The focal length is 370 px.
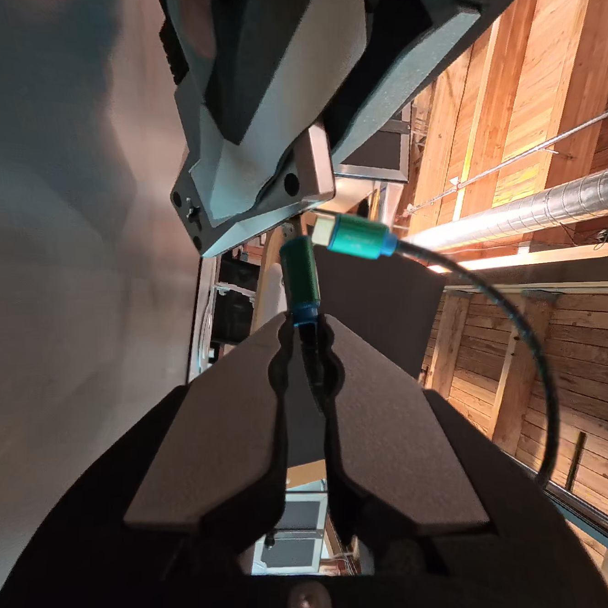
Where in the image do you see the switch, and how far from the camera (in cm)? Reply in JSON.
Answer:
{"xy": [312, 165], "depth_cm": 12.4}

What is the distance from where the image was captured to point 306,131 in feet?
0.40

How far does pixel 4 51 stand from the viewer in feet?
0.28

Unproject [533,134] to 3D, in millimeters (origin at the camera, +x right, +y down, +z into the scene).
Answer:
(2347, -1675, 4013)

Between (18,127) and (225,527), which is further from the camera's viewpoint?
(18,127)

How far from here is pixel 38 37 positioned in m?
0.10

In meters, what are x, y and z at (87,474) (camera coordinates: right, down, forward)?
(-0.042, 0.034, 0.068)

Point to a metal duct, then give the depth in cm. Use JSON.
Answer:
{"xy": [580, 193], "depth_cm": 227.9}

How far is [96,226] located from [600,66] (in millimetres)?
4355

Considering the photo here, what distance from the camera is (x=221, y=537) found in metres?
0.06

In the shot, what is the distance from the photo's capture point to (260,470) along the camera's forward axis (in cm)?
6.9

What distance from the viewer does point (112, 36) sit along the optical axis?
138 mm

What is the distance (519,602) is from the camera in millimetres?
48

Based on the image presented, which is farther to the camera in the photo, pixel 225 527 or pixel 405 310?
pixel 405 310

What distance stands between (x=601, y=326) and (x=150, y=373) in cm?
346.2

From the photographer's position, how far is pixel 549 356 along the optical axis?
10.375 ft

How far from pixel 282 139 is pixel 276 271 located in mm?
272

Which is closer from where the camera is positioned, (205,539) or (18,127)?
(205,539)
